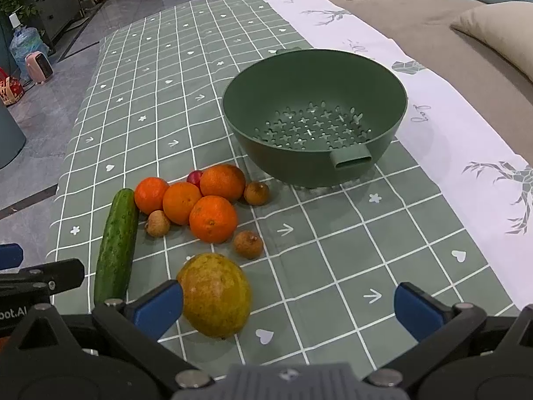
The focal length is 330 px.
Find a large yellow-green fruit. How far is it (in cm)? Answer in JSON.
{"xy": [215, 285], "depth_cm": 23.0}
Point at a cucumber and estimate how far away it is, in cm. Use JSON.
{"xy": [113, 267], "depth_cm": 27.6}
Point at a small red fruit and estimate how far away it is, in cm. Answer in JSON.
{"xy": [196, 174], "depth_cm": 35.0}
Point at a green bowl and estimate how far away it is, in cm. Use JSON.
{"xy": [315, 117], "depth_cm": 42.2}
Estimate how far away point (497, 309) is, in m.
0.246
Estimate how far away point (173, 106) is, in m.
0.479
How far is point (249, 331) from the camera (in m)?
0.263
